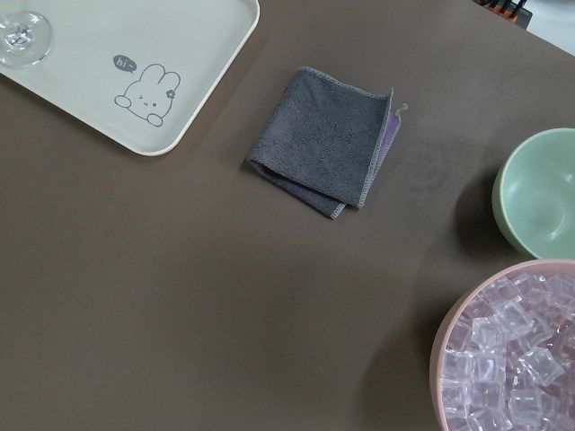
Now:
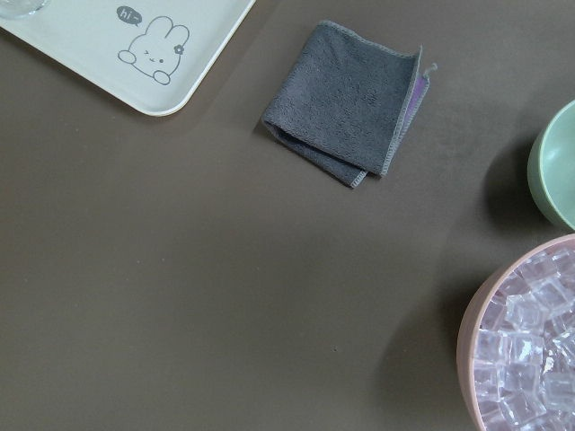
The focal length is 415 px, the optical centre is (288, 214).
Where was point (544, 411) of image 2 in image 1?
[509, 426]
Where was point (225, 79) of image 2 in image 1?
[214, 120]
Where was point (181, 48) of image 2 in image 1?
[172, 92]
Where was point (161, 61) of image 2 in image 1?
[154, 105]
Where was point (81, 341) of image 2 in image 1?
[79, 368]
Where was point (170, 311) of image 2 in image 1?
[163, 338]
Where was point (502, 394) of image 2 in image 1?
[471, 411]
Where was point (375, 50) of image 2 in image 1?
[350, 92]
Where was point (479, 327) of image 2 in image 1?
[445, 348]
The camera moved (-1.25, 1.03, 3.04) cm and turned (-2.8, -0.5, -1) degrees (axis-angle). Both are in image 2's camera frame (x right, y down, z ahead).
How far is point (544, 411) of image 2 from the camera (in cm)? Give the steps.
In image 1: (509, 426)
Lens distortion: small
Without the rotation = (509, 426) rotated by (2.8, 0.5, 1) degrees = (505, 406)
Parallax in x = 505 − 544 = -39 px
Pixels from centre = 505 − 288 = 217 px
Depth = (focal length × move right − pixels from centre × move ahead) / parallax = (415 × (-1.25) − 217 × 3.04) / (-39) = (-518.75 − 659.68) / (-39) = -1178.43 / (-39) = 30.2 cm
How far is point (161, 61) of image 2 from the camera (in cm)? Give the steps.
In image 1: (154, 105)
Lens distortion: small
Without the rotation = (154, 105) rotated by (2.8, 0.5, 1) degrees = (158, 81)
Parallax in y = 81 − 61 = 20 px
Pixels from centre = 81 − 214 = -133 px
Depth = (focal length × move down − pixels from centre × move ahead) / parallax = (415 × 1.03 − (-133) × 3.04) / 20 = (427.45 − (-404.32)) / 20 = 831.77 / 20 = 41.6 cm
